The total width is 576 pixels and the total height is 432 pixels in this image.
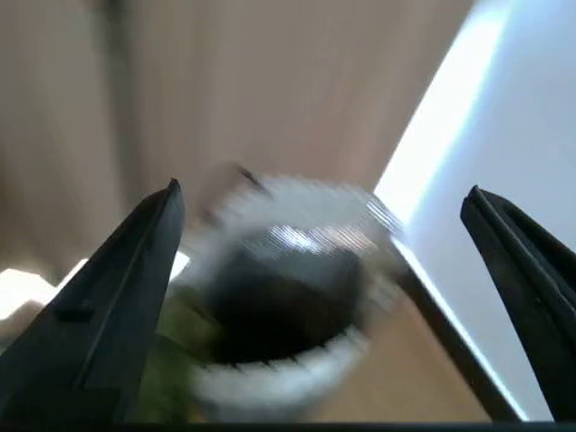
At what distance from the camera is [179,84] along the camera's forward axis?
0.788 meters

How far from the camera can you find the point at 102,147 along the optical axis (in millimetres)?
827

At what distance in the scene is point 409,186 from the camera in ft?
3.670

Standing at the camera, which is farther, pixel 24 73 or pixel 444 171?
pixel 444 171

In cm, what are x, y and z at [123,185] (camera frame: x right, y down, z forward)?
(-39.0, -7.2, 92.8)

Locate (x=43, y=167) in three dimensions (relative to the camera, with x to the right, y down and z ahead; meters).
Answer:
(-0.491, -0.098, 0.789)

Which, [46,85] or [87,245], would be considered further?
[87,245]

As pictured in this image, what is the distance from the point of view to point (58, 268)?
1.010 meters

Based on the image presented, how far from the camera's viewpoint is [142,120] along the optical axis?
811 mm

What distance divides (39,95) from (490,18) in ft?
2.940

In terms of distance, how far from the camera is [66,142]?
0.776 meters

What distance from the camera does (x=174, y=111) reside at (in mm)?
832

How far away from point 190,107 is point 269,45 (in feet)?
0.698

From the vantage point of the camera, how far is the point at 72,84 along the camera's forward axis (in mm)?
695

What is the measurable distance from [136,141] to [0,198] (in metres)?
0.288

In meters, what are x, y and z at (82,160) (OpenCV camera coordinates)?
(-0.433, -0.117, 0.826)

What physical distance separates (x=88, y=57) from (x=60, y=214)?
0.394 metres

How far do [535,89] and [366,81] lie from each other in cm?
35.5

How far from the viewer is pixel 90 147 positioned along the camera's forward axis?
0.814 meters

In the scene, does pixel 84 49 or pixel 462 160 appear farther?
pixel 462 160

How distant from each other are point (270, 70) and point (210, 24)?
0.159m
